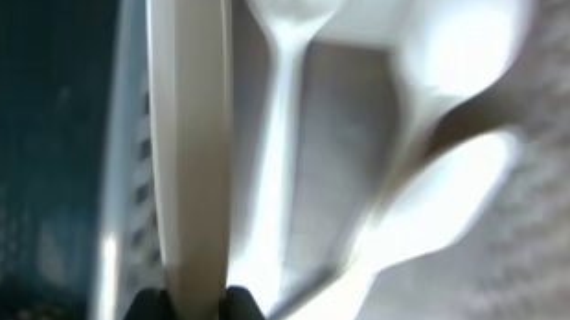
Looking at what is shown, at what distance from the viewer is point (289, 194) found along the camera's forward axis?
23.9 centimetres

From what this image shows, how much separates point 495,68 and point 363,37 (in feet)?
0.147

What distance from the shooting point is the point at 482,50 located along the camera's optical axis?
0.699 ft

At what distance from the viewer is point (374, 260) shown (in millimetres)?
239

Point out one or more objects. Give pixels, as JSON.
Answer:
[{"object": "carried spoon", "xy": [190, 67]}]

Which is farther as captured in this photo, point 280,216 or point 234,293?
point 280,216

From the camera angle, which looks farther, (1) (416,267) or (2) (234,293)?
(1) (416,267)

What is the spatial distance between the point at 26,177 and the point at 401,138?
0.158 metres

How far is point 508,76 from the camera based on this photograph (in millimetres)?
220

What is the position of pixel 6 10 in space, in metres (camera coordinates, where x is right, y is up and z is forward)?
(-0.117, 0.063, 0.233)

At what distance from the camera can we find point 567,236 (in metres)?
0.231

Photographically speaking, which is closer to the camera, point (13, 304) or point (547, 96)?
point (547, 96)

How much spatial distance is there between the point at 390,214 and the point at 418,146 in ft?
0.090

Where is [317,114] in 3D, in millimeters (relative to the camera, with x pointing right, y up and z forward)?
(11, 17, 230)

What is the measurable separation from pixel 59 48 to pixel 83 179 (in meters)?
0.057

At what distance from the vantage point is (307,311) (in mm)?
249

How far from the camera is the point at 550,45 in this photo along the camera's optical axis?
0.216 meters

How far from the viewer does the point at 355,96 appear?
0.226 meters
